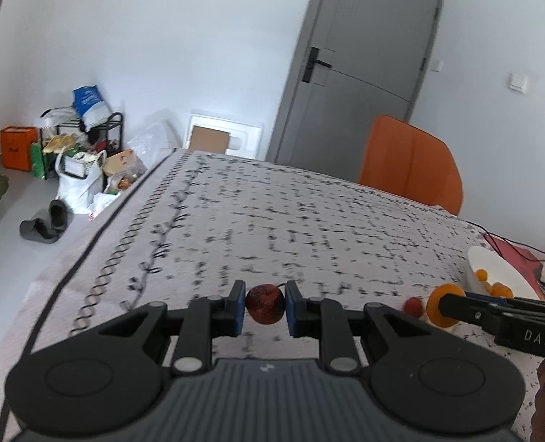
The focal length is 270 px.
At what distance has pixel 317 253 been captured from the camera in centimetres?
28.0

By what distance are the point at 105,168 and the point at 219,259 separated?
147.6 cm

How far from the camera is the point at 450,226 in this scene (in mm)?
469

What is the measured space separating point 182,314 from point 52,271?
0.17 metres

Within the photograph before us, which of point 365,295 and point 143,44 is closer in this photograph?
point 365,295

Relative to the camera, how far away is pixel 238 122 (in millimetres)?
1576

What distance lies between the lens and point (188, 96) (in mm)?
1472

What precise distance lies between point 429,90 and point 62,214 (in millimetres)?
2388

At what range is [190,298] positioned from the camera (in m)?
0.19

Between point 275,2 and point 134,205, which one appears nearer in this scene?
point 134,205

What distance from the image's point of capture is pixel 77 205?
125.5 centimetres

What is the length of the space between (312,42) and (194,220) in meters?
1.53

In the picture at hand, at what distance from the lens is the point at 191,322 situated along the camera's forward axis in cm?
7.9

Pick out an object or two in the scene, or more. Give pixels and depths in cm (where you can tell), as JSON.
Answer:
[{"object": "small dark red fruit", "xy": [266, 307], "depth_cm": 12.5}, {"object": "patterned tablecloth", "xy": [269, 218], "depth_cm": 32.0}, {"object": "grey door", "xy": [358, 75], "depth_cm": 143.7}, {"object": "black cable", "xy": [493, 240]}, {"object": "bowl", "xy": [490, 268], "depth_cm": 33.3}]

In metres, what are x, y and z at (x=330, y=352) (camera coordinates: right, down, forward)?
(0.016, 0.036, 0.065)

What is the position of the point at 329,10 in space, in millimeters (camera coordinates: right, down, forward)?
(353, -1270, 1200)

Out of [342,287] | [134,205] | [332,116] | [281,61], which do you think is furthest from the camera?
[332,116]

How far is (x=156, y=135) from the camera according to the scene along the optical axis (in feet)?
4.57
